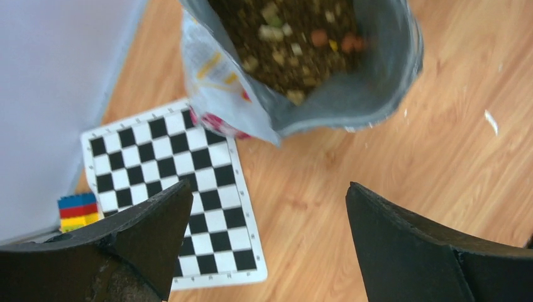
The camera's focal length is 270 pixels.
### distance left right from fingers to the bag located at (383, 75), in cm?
Estimate: 9.5 cm right.

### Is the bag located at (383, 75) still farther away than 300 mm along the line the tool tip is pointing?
no

